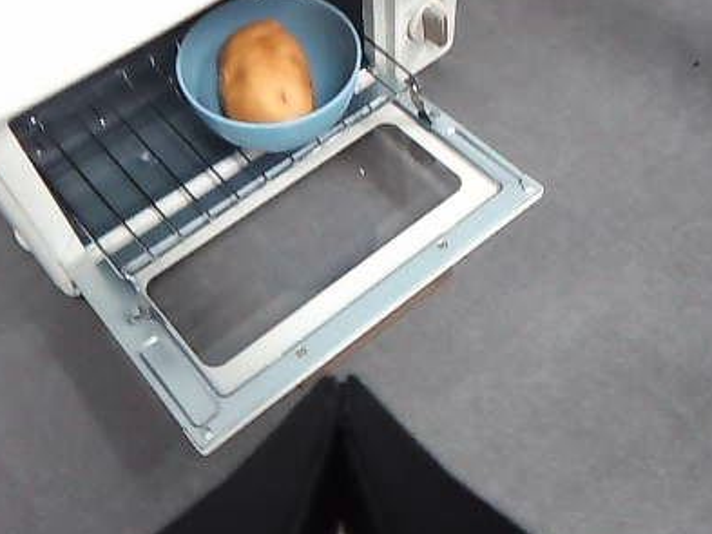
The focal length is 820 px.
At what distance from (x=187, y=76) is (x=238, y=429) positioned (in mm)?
242

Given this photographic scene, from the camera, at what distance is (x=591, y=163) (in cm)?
63.7

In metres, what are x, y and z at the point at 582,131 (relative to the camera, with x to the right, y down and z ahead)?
(0.179, -0.108, 0.653)

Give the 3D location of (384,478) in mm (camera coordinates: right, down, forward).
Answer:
(3, 24, 96)

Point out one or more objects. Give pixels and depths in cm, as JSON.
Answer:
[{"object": "orange-brown potato", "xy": [265, 73], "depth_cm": 54.8}, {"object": "door", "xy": [470, 165], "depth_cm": 59.1}]

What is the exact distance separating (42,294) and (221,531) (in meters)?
0.555

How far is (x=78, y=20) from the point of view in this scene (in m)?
0.449

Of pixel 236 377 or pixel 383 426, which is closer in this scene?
pixel 383 426

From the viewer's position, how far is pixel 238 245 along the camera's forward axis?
24.14 inches

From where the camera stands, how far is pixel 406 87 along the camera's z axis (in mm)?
641

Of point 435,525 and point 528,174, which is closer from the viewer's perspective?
point 435,525

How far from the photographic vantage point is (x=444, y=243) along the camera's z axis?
1.810 feet

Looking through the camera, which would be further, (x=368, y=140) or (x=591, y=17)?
(x=591, y=17)

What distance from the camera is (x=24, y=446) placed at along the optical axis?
0.539 m

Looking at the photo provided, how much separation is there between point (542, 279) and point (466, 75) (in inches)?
7.97

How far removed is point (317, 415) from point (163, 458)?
0.447 metres

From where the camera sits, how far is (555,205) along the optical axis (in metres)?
0.619

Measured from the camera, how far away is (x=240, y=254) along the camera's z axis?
60.9 cm
